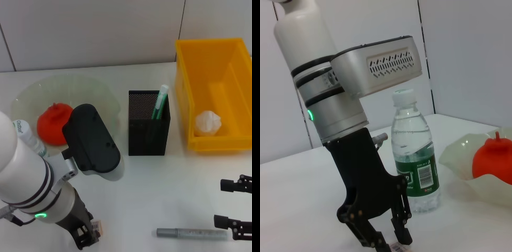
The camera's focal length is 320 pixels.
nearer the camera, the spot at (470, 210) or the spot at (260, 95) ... the spot at (470, 210)
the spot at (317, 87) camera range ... 0.31 m
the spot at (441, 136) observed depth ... 0.79 m
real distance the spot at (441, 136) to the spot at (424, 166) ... 0.36 m
